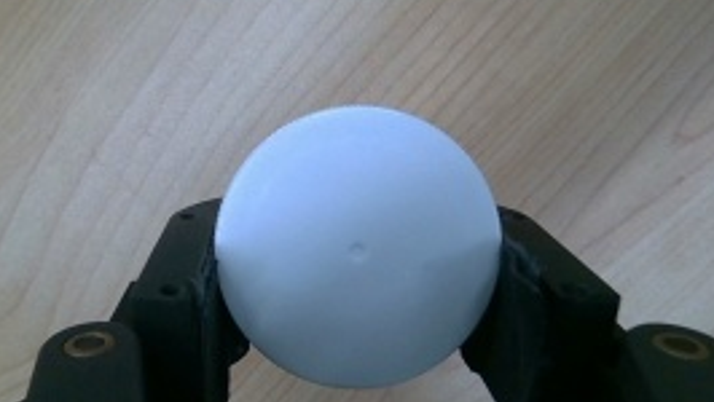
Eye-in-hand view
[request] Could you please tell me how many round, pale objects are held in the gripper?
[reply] There is one round, pale object held in the gripper.
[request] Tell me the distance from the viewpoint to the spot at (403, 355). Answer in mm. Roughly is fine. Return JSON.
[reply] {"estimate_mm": 90}
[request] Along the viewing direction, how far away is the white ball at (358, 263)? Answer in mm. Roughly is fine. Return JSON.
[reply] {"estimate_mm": 87}
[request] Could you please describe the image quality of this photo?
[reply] The photo is slightly soft and low in resolution, though the main shapes are still easy to make out.
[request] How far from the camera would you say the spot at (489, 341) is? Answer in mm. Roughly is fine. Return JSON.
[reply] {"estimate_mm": 95}
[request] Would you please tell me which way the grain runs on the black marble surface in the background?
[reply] The surface in the background is actually light brown with a wood-grain pattern, not black marble, and its grain runs diagonally.
